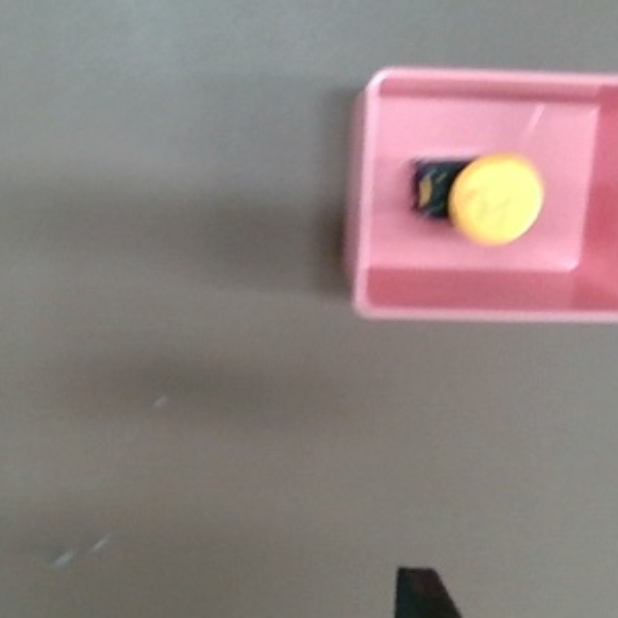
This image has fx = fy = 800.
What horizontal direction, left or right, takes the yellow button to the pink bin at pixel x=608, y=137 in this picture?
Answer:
right
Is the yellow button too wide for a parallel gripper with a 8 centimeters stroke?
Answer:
nope
